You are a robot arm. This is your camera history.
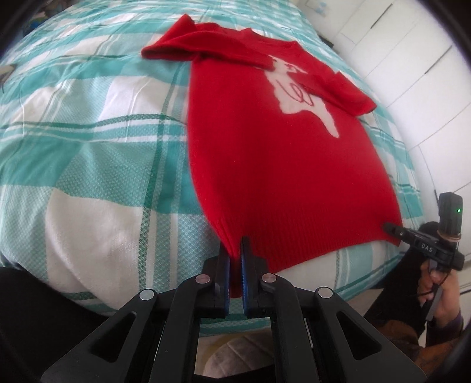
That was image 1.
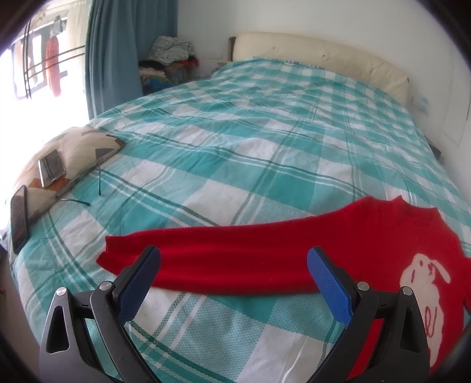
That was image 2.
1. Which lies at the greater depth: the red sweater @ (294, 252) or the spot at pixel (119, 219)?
the spot at pixel (119, 219)
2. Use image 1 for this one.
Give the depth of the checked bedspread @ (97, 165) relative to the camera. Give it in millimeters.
~112 mm
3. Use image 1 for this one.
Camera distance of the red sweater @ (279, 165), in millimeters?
~169 mm
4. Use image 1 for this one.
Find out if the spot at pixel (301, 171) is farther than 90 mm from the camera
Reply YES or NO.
YES
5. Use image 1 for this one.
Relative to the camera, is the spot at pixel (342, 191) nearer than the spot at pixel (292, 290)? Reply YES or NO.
NO
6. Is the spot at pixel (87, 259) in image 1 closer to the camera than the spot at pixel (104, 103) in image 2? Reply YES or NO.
YES
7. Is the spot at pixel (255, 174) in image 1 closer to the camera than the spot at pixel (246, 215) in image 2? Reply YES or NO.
YES
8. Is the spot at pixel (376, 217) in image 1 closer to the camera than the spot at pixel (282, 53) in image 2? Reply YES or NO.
YES
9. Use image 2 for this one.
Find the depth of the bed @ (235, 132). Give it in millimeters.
~441 mm
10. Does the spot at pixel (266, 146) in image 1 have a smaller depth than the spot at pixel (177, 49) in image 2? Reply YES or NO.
YES
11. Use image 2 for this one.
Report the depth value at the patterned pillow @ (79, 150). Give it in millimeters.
~342 mm
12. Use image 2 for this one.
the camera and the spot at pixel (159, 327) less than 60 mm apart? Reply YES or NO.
NO
